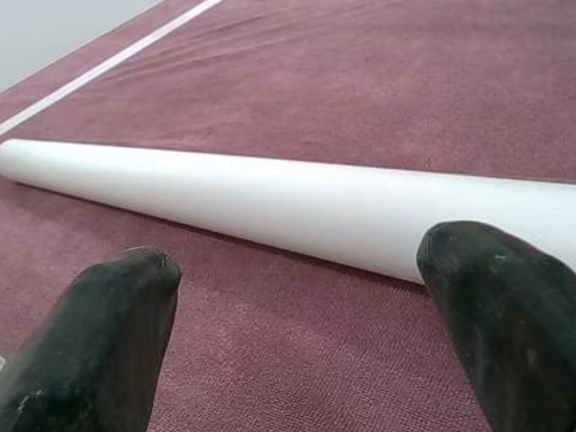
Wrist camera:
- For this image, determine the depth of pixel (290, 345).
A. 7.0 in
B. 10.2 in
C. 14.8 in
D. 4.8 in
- A
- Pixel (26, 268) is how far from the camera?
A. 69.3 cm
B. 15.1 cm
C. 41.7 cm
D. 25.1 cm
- D
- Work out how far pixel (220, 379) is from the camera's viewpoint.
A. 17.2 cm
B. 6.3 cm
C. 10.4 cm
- A
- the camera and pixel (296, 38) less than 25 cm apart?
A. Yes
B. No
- B
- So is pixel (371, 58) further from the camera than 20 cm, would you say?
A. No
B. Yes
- B
